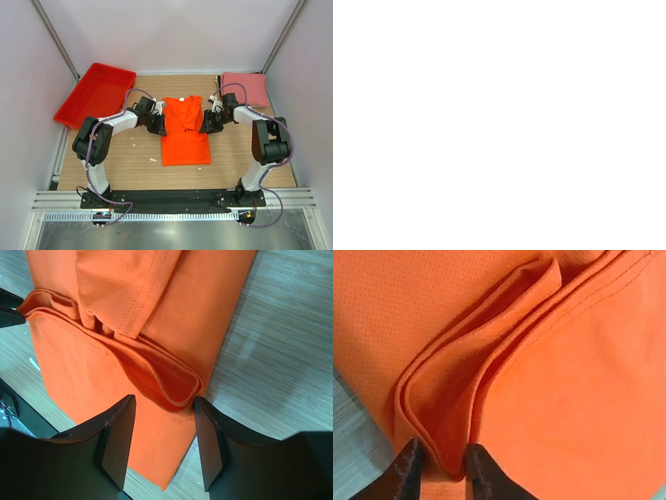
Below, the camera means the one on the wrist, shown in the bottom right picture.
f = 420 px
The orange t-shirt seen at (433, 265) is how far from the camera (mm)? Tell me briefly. The depth of the orange t-shirt seen at (433, 265) is 145 mm.
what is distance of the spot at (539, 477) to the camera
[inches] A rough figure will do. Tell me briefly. The camera is separated from the spot at (539, 477) by 8 in.
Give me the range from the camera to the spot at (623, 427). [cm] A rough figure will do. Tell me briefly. The estimated depth of the spot at (623, 427) from the camera is 23 cm.
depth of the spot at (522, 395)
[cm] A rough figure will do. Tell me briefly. Looking through the camera, the spot at (522, 395) is about 18 cm away.
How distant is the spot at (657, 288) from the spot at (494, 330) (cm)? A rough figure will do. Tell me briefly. The distance from the spot at (494, 330) to the spot at (657, 288) is 9 cm.
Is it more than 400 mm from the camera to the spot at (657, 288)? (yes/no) no
